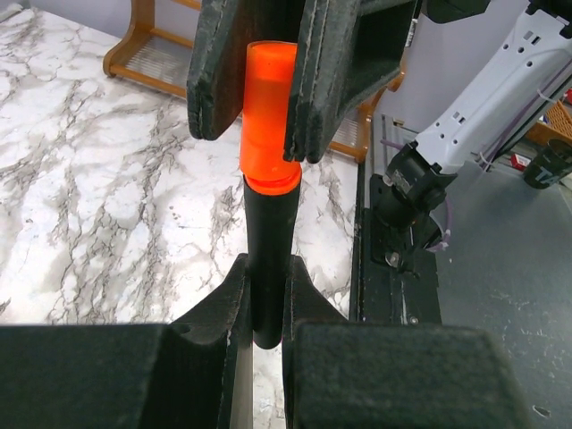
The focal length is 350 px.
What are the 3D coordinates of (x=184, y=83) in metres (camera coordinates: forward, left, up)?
(0.672, 0.201, 0.261)

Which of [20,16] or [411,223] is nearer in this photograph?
[411,223]

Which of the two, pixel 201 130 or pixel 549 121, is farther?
pixel 549 121

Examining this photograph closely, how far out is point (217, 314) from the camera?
85 mm

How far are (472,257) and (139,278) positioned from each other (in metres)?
0.531

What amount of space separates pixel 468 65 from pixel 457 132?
0.351 meters

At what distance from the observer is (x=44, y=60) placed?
60.5cm

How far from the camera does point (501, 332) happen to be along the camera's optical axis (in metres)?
0.523

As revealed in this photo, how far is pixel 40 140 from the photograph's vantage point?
0.498 metres

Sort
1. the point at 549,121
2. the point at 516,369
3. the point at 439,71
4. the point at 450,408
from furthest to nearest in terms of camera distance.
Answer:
the point at 549,121
the point at 439,71
the point at 516,369
the point at 450,408

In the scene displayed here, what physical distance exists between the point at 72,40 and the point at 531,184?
1.026 metres

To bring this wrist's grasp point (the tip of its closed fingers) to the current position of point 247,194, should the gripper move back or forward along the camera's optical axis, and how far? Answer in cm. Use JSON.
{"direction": "back", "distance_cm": 5.0}

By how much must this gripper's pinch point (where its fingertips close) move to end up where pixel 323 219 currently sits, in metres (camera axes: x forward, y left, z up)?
(0.413, -0.061, 0.018)

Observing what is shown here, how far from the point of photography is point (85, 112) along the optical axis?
1.828ft

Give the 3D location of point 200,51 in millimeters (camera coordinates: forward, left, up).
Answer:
(68, 17, 33)

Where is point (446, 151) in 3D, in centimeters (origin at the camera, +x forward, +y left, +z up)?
(45.1, -20.4, 8.7)

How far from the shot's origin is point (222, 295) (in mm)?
99

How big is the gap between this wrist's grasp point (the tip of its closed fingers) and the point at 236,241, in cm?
34.6

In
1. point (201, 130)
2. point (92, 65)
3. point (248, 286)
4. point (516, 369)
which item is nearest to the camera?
point (201, 130)

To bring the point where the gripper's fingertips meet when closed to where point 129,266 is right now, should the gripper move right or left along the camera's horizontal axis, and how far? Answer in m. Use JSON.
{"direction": "left", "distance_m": 0.186}

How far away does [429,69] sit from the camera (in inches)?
27.94

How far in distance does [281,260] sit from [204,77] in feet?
0.205

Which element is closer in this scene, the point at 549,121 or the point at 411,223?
the point at 411,223

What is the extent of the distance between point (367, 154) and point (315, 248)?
0.914ft

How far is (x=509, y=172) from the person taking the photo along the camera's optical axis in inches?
32.65

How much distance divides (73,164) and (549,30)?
1.964 ft

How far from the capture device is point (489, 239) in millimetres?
648
